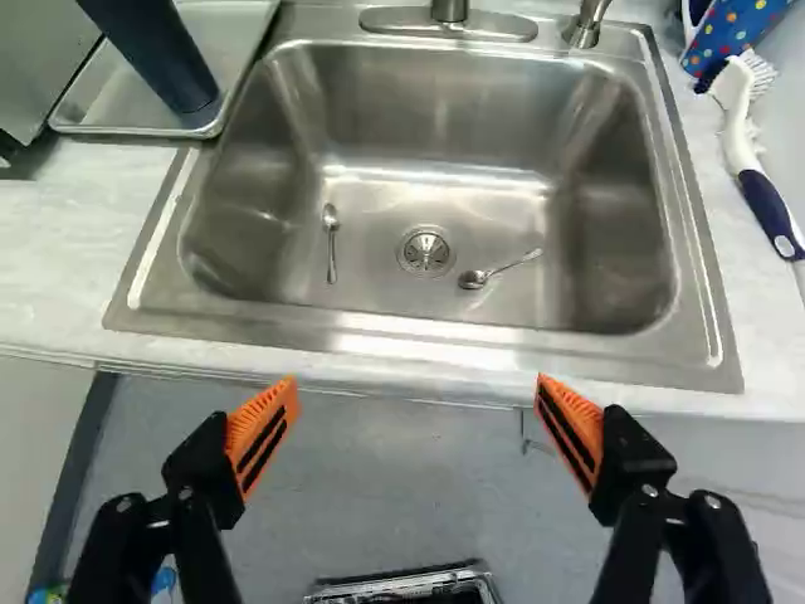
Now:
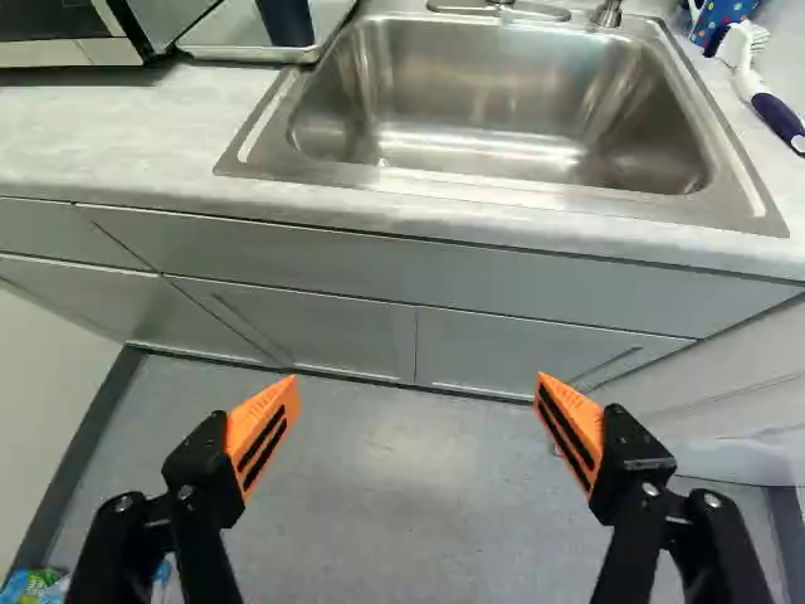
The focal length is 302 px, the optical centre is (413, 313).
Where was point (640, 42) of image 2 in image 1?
[620, 74]
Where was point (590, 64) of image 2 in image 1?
[560, 95]
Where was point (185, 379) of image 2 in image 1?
[162, 401]
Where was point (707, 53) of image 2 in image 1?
[699, 87]
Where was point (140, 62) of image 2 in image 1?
[6, 165]
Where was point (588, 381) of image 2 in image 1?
hidden
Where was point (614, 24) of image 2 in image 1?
[589, 44]
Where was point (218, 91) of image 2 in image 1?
[104, 187]
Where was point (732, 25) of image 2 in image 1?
[731, 59]
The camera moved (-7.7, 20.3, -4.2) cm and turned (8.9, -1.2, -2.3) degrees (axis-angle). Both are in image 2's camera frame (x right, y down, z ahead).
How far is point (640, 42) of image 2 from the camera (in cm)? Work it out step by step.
Same point in image 1: (620, 74)
Lens distortion: too large to triangulate
Depth by eye ~ 48.8 cm
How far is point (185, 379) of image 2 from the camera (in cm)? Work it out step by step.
Same point in image 1: (162, 401)
Lens distortion: small
Without the rotation = (162, 401) rotated by (-8.9, 1.2, 2.3) degrees = (154, 442)
Parallax in y = 442 - 379 = 63 px
Pixels from centre = 442 - 313 = 129 px
Depth = (focal length * move down - pixels from centre * move ahead) / parallax = (302 * 20.3 - 129 * (-4.2)) / 63 = (6130.6 - (-541.8)) / 63 = 6672.4 / 63 = 105.9 cm
